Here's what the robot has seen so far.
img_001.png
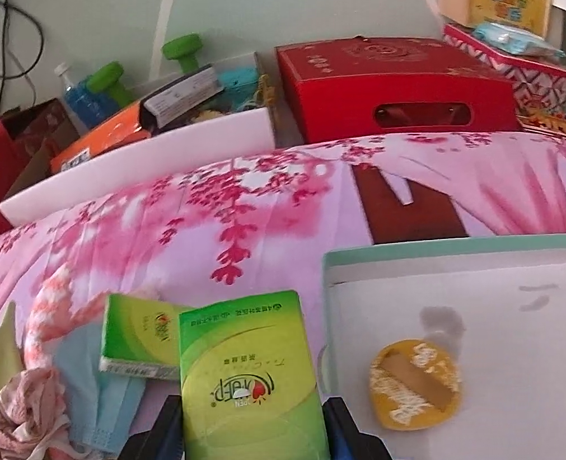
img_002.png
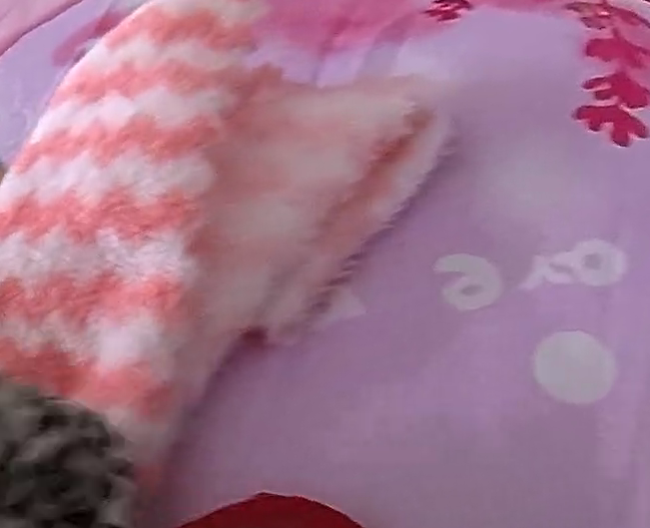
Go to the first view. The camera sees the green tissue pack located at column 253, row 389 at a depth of 9.9 centimeters.
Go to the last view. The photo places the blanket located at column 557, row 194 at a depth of 15.7 centimeters.
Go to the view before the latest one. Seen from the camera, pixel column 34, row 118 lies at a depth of 51.0 centimeters.
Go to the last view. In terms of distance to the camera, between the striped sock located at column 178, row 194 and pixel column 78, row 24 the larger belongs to pixel column 78, row 24.
